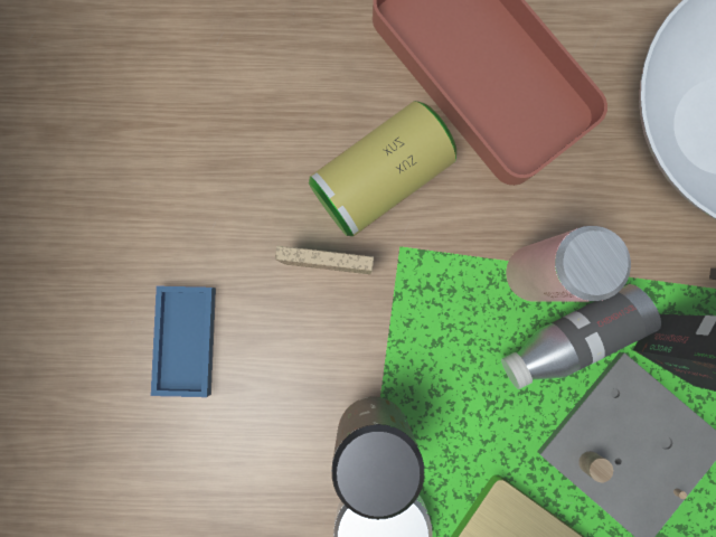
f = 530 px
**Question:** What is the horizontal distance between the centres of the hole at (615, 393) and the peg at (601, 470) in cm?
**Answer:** 6.7

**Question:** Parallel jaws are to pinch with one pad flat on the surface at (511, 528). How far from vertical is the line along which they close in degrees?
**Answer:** 0

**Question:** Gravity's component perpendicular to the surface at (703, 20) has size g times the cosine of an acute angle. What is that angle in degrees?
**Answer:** 47

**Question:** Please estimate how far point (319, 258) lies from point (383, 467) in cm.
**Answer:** 17.1

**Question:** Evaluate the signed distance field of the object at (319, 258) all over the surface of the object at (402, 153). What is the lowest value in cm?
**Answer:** 1.9

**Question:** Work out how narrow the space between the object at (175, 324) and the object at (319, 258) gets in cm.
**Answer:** 6.9

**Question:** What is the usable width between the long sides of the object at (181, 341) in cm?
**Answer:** 4.1

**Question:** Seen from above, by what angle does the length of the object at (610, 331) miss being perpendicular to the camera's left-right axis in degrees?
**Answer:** 64

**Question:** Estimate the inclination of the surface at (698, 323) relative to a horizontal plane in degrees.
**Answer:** 90

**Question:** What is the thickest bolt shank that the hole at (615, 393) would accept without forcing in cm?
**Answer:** 0.8

